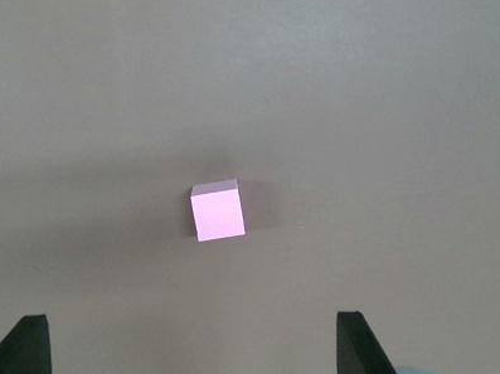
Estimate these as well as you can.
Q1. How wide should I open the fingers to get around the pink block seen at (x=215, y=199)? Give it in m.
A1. About 0.06 metres

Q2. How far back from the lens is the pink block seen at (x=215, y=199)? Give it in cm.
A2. About 61 centimetres

